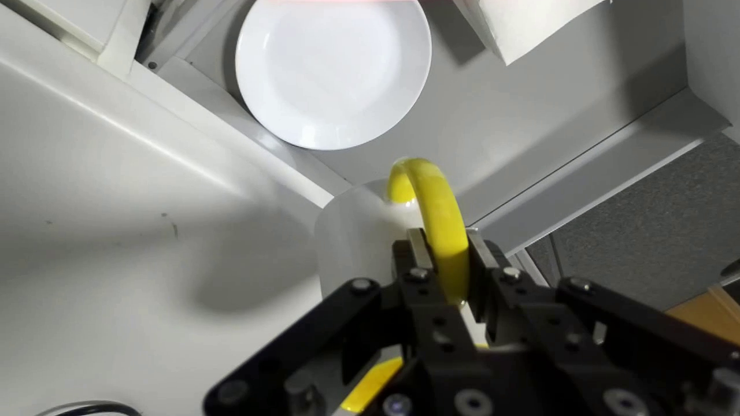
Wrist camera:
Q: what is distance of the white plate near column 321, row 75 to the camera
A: 396 millimeters
